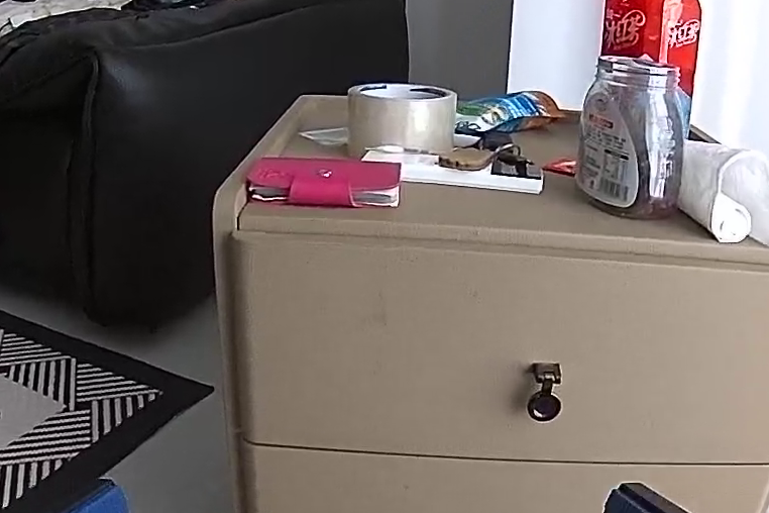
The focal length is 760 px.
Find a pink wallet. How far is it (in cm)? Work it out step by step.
Pixel: (323, 184)
Edge pixels: (246, 179), (400, 185)
Apparent size = sqrt((400 - 246)^2 + (185 - 179)^2) = 154 px
Real size ≈ 10.2 cm
Depth = focal length * real size / apparent size = 760 * 10.2 / 154 = 50.3 cm
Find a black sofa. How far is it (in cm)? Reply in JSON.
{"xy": [53, 93], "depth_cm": 103.3}
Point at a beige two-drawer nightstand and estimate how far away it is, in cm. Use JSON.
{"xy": [528, 335], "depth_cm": 48.2}
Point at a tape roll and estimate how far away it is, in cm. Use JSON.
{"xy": [402, 118], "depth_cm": 58.3}
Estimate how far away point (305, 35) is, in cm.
136.2
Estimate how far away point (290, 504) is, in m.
0.556
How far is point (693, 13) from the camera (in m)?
0.601
